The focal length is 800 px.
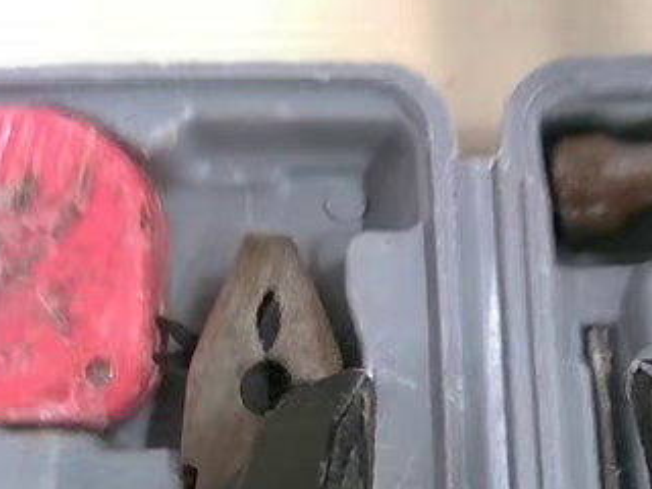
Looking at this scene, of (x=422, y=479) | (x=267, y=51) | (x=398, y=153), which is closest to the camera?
(x=422, y=479)

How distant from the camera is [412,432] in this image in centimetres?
12.6

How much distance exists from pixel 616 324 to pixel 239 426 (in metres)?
0.065

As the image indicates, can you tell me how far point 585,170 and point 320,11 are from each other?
69mm

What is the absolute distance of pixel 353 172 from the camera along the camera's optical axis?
0.149 meters

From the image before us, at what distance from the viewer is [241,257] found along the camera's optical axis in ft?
0.466

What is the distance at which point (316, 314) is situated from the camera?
0.445ft

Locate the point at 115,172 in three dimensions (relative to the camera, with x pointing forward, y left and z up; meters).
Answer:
(0.148, 0.036, 0.012)

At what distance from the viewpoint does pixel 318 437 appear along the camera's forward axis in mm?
77

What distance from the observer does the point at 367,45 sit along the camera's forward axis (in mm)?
171

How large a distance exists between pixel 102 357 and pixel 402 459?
0.171 feet

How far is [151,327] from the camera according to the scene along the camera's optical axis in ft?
0.455

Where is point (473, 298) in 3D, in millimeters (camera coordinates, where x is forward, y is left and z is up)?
(131, -25, -9)

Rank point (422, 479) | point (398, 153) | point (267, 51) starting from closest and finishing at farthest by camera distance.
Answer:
point (422, 479) < point (398, 153) < point (267, 51)

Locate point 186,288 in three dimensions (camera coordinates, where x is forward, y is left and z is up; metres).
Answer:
(0.146, 0.024, -0.008)

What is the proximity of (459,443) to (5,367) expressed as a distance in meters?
0.074

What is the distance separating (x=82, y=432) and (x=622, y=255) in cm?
9.7

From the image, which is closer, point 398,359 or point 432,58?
point 398,359

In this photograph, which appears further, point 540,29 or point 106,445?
point 540,29

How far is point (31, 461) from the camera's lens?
135mm

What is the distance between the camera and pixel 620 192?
0.447ft

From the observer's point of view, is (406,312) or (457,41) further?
(457,41)

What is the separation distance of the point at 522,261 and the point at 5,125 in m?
0.093
